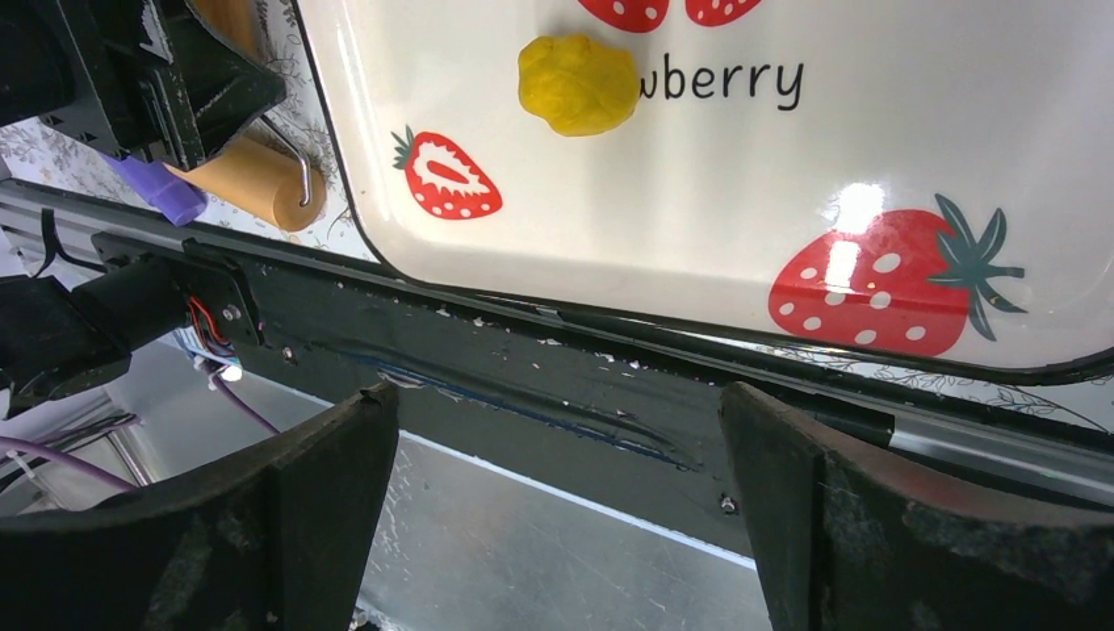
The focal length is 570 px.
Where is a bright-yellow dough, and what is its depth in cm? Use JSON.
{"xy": [578, 75], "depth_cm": 21.2}
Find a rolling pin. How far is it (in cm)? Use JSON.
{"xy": [248, 176], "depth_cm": 32.4}
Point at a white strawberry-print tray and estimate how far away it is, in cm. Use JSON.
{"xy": [845, 191], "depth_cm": 21.3}
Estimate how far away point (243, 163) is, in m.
0.325
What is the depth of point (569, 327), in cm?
31.7
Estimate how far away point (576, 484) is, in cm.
37.4
